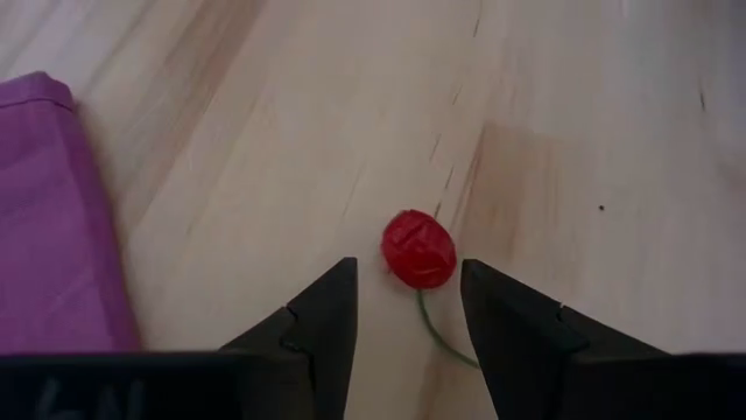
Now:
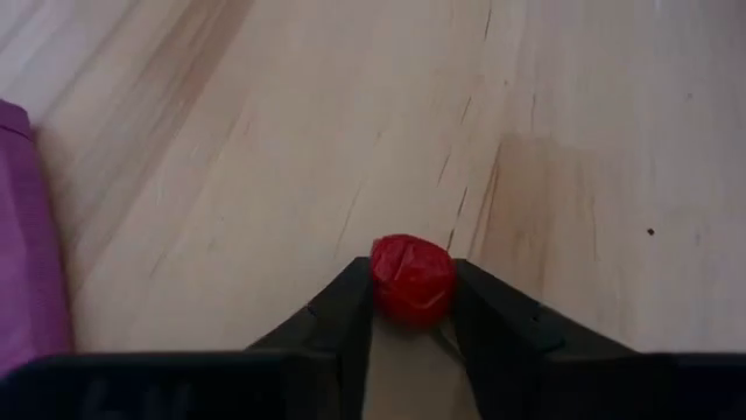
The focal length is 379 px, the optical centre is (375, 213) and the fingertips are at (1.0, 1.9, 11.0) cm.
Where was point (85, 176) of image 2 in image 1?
[124, 149]
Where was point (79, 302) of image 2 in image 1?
[127, 256]
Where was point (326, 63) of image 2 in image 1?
[333, 57]
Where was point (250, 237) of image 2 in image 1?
[266, 211]
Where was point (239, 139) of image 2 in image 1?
[257, 123]
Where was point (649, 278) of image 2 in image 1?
[597, 245]
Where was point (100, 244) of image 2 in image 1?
[140, 208]
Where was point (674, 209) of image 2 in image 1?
[621, 190]
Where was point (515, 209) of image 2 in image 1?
[493, 187]
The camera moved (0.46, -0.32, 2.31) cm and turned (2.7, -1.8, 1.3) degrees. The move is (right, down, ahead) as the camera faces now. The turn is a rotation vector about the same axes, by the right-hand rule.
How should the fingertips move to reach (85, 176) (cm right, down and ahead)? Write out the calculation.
Same point in image 1: (124, 149)
Lens distortion: small
Without the rotation = (124, 149) rotated by (-2.7, 1.8, -1.3) degrees = (141, 174)
Shift in x = 141 - 85 = 56 px
Pixels from centre = 141 - 375 = -234 px
Depth = (focal length × move right - pixels from centre × move ahead) / shift = (379 × 0.46 - (-234) × 2.31) / 56 = (174.34 - (-540.54)) / 56 = 714.88 / 56 = 12.8 cm
Right of the camera ≈ -10.0 cm
Down from the camera ≈ -1.3 cm
Offset = (right, down, depth) - fingertips = (-10.0, -1.3, 12.8) - (1.0, 1.9, 11.0) = (-11.0, -3.2, 1.8) cm
If I closed now, would that point be between the fingertips? no
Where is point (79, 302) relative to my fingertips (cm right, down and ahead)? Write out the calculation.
Same point in image 1: (127, 256)
Lens distortion: small
Without the rotation = (127, 256) rotated by (-2.7, 1.8, -1.3) degrees = (143, 279)
Shift in x = 143 - 79 = 64 px
Pixels from centre = 143 - 375 = -232 px
Depth = (focal length × move right - pixels from centre × move ahead) / shift = (379 × 0.46 - (-232) × 2.31) / 64 = (174.34 - (-535.92)) / 64 = 710.26 / 64 = 11.1 cm
Right of the camera = (x - centre x) × depth / focal length = (79 - 375) × 11.1 / 379 = -8.7 cm
Down from the camera = (y - centre y) × depth / focal length = (302 - 213) × 11.1 / 379 = 2.6 cm
Offset = (right, down, depth) - fingertips = (-8.7, 2.6, 11.1) - (1.0, 1.9, 11.0) = (-9.7, 0.7, 0.1) cm
If I closed now, would that point be between the fingertips? no
